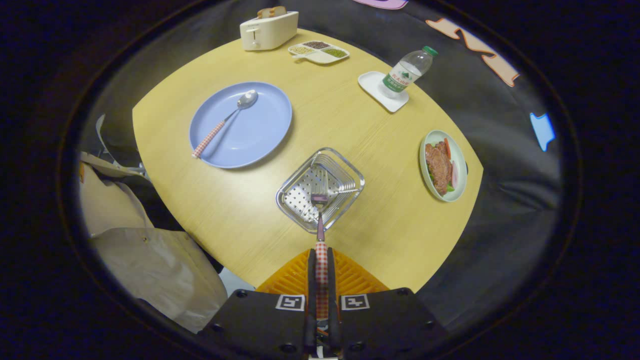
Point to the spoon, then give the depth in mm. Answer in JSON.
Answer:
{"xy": [247, 100], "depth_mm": 294}

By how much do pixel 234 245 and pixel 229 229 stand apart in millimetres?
38

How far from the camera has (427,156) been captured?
1.071ft

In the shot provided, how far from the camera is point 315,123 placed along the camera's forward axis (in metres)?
0.325

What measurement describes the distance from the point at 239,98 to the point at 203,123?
4.04 inches

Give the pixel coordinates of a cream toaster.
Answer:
(269, 29)

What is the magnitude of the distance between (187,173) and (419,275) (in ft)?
2.115

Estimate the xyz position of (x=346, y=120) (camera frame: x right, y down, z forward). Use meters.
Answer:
(0.058, -0.150, 0.336)

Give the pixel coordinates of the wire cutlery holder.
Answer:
[345,170]

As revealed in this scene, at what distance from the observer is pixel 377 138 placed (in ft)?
1.118

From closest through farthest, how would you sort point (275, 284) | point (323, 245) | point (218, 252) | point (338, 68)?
point (275, 284)
point (323, 245)
point (218, 252)
point (338, 68)

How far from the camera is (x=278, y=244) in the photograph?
282 mm

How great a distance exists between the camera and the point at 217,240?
268mm

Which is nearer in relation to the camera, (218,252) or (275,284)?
(275,284)

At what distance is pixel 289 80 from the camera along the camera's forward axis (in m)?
0.331

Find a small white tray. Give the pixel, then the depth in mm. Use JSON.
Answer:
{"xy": [372, 84], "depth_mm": 361}

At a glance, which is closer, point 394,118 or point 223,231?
point 223,231

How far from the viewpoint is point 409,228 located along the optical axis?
0.322 meters

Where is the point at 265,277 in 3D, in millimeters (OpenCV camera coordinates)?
(-115, 229, 269)

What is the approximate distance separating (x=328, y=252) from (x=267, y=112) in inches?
12.37

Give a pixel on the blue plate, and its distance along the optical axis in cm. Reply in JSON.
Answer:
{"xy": [265, 130], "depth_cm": 30.0}

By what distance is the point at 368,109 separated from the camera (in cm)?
34.8

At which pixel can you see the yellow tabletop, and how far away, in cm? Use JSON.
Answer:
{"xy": [350, 130], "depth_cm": 33.4}
